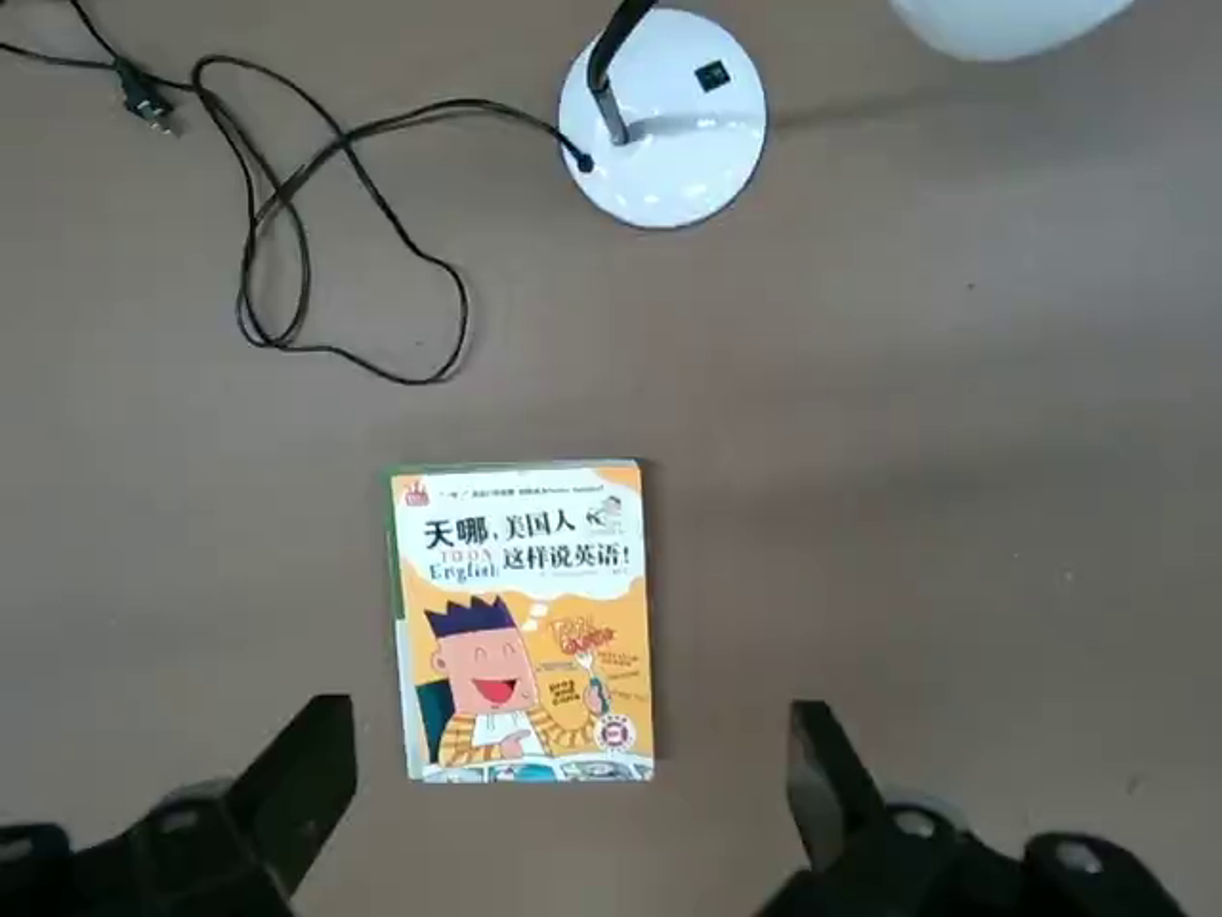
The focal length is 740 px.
Question: Looking at the picture, what's the actual width of the orange-yellow book? Report lengths in cm.
Answer: About 18.8 centimeters.

Question: From where this photo was taken, how far away is the orange-yellow book? Report lengths in cm.
Answer: About 53.6 centimeters.

